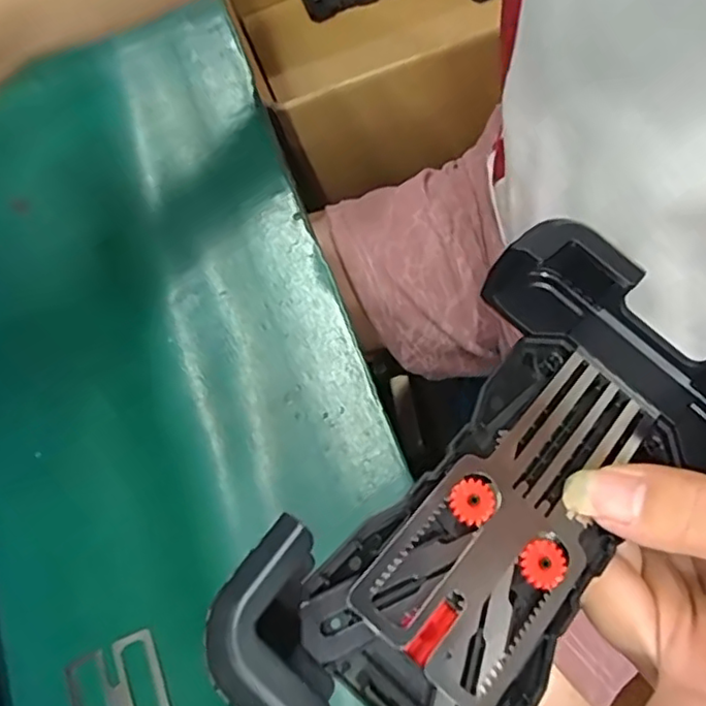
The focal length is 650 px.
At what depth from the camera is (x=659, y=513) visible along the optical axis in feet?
0.513

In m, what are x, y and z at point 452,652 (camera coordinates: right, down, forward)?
(0.025, 0.072, 0.152)

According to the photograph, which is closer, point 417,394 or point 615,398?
point 615,398

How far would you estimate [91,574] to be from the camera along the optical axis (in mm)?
345

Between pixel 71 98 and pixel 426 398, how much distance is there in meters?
0.623

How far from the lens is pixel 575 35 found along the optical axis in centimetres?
27.7

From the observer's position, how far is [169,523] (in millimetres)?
348

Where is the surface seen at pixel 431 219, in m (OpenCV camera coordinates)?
(0.068, -0.109, 0.528)

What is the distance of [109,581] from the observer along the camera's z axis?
0.344 meters

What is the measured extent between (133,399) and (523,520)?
10.50 inches

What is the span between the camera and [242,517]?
343 mm

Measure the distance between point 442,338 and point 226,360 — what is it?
0.266 metres

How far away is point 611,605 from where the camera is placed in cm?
17.4

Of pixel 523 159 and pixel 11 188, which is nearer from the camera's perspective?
pixel 523 159

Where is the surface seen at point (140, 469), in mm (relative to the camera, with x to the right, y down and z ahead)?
(-108, 62, 361)

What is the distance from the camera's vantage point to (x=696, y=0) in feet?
0.721

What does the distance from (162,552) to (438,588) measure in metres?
0.223

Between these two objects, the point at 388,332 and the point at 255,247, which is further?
the point at 388,332

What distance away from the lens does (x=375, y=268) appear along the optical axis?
525mm

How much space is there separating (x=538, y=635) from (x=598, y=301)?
96mm

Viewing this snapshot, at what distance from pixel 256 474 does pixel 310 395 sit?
50mm

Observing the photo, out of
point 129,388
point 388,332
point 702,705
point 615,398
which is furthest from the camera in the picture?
point 388,332

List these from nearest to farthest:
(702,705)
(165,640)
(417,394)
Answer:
(702,705)
(165,640)
(417,394)
